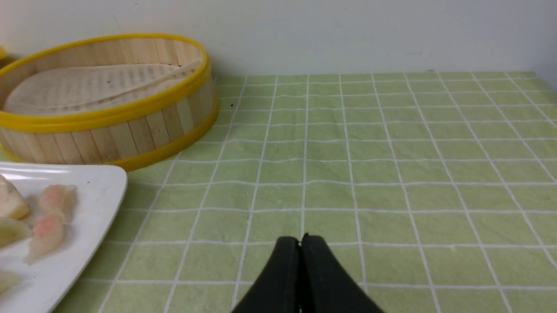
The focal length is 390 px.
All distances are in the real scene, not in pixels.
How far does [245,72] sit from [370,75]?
0.191m

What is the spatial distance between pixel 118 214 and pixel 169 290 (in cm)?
11.0

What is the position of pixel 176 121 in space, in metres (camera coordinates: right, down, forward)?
(-0.121, -0.046, 0.430)

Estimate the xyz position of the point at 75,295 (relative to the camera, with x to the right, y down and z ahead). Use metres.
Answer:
(-0.157, 0.099, 0.296)

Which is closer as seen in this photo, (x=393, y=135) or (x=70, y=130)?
(x=70, y=130)

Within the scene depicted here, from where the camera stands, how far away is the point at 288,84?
0.580m

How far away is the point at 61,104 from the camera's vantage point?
497 mm

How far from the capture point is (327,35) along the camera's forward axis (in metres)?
0.573

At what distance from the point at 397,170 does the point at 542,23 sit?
13.43 inches

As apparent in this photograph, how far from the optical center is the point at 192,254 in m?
0.322

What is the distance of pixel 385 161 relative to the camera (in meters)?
0.413

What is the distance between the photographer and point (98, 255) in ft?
1.069

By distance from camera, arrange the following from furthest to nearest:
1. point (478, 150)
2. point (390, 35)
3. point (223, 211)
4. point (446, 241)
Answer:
point (390, 35) → point (478, 150) → point (223, 211) → point (446, 241)

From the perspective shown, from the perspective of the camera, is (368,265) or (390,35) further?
(390,35)

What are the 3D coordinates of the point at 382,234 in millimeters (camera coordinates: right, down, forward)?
(80, 59, 330)

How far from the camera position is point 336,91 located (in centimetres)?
55.5

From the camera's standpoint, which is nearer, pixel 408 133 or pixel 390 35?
pixel 408 133

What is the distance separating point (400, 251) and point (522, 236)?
10.1 centimetres

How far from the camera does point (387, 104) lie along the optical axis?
0.518 metres

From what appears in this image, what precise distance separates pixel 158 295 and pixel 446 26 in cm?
50.2

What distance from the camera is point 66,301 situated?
0.292 meters

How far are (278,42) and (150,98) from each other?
0.249m

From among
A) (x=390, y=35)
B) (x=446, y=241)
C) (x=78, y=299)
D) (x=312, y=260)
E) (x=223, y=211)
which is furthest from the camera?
(x=390, y=35)
